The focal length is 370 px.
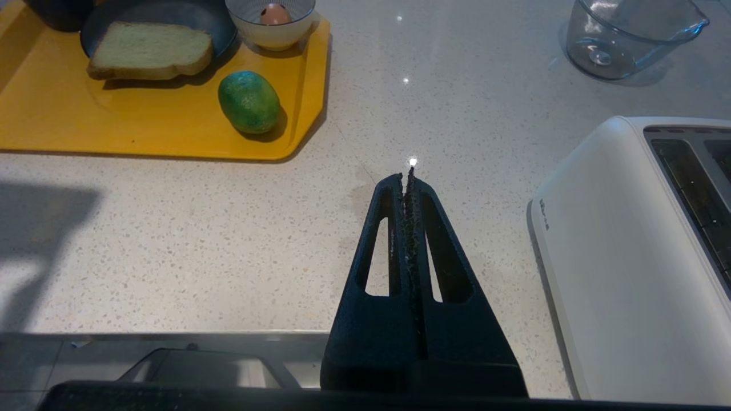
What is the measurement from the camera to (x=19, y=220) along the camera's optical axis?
36.5 cm

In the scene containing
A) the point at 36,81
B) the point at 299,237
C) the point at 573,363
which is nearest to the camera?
the point at 573,363

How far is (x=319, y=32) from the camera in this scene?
1.603 ft

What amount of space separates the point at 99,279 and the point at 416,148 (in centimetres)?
34.6

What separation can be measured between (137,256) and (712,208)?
471 millimetres

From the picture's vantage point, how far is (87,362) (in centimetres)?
30.6

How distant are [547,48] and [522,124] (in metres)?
0.168

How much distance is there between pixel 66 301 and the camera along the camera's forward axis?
329 millimetres

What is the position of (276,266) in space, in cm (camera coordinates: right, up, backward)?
(-8.6, -5.7, -35.4)

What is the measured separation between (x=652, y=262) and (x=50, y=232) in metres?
0.509

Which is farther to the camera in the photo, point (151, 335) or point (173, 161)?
point (173, 161)

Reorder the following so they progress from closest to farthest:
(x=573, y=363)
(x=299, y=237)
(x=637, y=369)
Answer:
(x=637, y=369) < (x=573, y=363) < (x=299, y=237)

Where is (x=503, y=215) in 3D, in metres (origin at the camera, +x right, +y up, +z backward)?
(0.146, -0.010, -0.391)

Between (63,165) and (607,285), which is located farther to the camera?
(63,165)

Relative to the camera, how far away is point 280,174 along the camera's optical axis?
40.6cm

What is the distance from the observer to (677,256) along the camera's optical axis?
0.723 ft

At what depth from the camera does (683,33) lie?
47.0 cm

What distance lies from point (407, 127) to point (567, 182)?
7.62 inches

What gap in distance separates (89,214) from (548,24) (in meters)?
0.657

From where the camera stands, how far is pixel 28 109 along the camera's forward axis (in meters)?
0.438

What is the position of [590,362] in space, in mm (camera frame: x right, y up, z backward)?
(175, -122, -285)

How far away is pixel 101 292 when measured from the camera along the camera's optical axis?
33.5cm

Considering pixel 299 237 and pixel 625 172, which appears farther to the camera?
pixel 299 237
